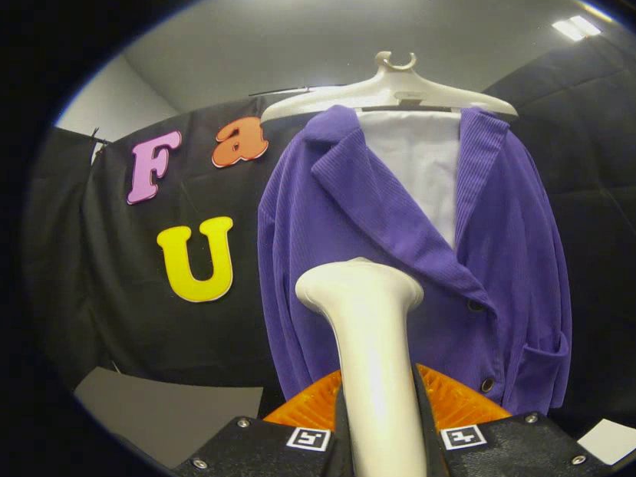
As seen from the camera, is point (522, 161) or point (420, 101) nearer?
point (522, 161)

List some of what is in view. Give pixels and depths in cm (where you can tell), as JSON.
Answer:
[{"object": "purple corduroy jacket", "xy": [347, 226], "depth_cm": 24.1}, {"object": "cream garment steamer", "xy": [374, 356], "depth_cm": 10.9}, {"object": "white hanger", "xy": [389, 88]}, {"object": "patch pocket", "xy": [538, 372], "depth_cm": 18.0}, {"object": "white sheet", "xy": [615, 439]}, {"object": "grey board", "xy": [163, 414]}]

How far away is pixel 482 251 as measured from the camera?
0.22 m

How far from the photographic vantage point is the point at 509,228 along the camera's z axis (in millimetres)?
219

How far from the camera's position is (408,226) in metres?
0.22

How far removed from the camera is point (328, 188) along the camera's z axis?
231 mm

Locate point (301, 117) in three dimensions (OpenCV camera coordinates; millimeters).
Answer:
(-33, -183, 301)

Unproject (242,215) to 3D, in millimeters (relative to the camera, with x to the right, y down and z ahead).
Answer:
(-271, -96, 860)

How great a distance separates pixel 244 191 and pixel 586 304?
117.2 centimetres

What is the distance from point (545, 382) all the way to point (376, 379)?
334 millimetres

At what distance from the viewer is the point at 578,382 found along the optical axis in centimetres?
30.0

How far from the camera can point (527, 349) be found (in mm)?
181

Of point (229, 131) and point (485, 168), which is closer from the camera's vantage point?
point (485, 168)

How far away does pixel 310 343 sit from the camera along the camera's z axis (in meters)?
0.23

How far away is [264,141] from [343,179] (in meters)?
0.80

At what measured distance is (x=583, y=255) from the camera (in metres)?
0.39

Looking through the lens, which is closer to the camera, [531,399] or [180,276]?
[531,399]

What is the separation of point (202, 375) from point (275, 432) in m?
0.97
